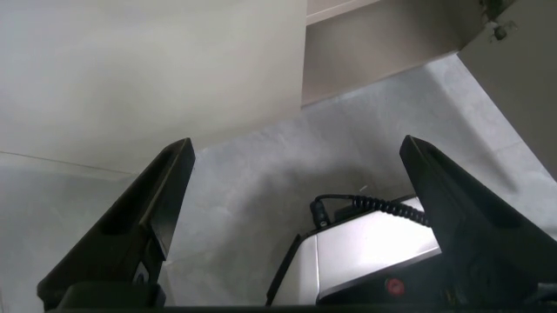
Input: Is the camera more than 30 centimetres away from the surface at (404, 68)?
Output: yes
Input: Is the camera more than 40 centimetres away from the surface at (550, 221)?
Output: yes
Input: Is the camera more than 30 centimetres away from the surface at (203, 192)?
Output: yes
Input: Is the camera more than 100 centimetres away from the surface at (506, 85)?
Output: no
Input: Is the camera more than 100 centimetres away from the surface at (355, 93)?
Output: no
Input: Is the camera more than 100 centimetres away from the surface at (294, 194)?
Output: no
